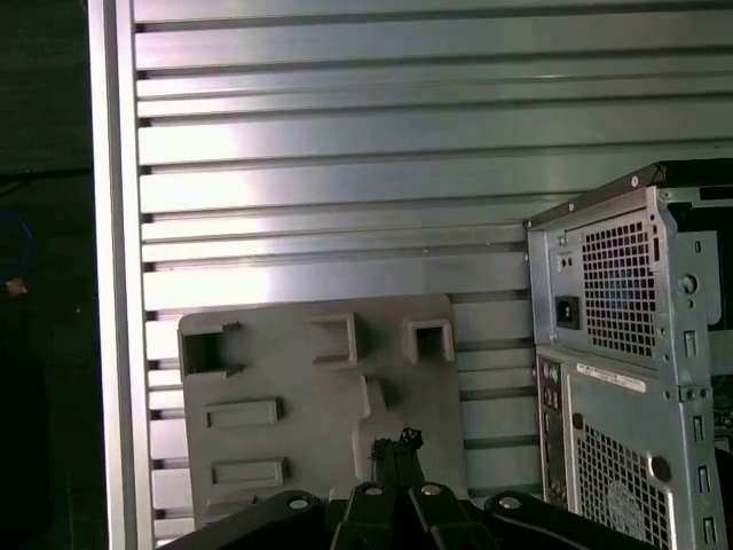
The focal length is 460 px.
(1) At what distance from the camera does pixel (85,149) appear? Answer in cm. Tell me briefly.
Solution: Approximately 114.5 cm.
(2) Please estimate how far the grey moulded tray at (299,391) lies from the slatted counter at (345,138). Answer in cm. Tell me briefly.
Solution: roughly 20.5 cm
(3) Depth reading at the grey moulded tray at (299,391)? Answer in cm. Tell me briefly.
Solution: 35.5 cm.
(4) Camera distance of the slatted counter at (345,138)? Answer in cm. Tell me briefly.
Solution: I'd estimate 36.8 cm.
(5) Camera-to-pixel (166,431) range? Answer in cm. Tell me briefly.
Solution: Around 36.0 cm.
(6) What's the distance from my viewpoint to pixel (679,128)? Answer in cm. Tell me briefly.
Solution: Roughly 37.4 cm.
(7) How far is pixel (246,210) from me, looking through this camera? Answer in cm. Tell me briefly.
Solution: About 36.8 cm from the camera.
